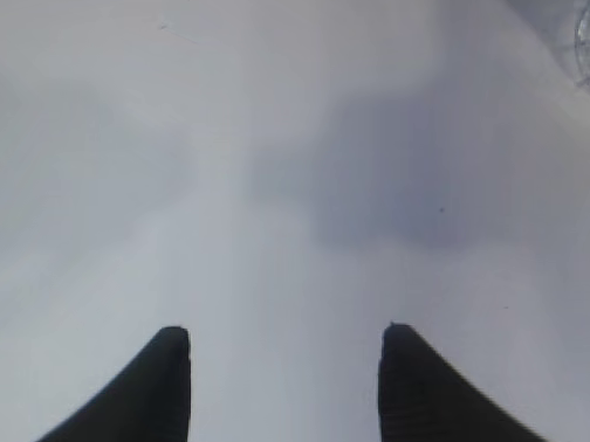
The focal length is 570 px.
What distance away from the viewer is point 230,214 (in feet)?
0.781

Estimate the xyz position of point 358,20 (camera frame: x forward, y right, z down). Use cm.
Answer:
(24.2, 2.7, -8.4)

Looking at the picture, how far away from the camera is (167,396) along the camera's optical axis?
0.097 meters

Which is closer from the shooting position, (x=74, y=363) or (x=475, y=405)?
(x=475, y=405)

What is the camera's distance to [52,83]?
229 millimetres

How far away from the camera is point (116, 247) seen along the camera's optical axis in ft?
0.765

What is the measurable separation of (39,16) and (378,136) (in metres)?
0.146

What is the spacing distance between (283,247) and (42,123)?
4.32 inches

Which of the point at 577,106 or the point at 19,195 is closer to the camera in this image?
the point at 19,195

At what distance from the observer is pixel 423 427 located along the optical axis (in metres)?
0.093

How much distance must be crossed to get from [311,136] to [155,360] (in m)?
0.157

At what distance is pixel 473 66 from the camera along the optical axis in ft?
0.812

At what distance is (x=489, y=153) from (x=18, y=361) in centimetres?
21.3

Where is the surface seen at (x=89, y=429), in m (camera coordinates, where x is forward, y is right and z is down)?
(0.079, -0.028, 0.029)

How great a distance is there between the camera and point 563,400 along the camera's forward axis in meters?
0.254

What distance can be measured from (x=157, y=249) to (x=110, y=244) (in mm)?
19

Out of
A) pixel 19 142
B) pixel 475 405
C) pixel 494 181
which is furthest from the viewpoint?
pixel 494 181

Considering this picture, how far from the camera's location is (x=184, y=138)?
0.772 feet

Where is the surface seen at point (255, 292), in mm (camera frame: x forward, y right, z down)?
(240, -16, 30)

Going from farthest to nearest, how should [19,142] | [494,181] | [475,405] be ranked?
[494,181] → [19,142] → [475,405]

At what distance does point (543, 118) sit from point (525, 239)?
0.171ft

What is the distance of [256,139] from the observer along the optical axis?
239 mm
